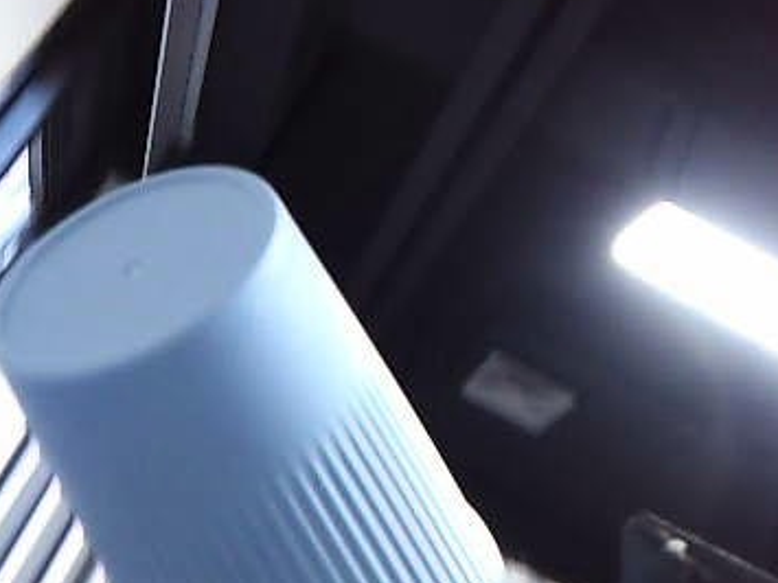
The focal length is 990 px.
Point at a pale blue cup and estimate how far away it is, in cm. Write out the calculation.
Position in the image: (296, 553)
Endpoints: (102, 558), (407, 403)
Apparent size = √((407 - 102)² + (558 - 403)²) = 342 px
True size ≈ 7.2 cm
Depth = focal length × true size / apparent size = 990 × 7.2 / 342 = 20.8 cm
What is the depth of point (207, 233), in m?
0.21
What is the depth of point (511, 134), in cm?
217.1
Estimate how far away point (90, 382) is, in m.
0.19
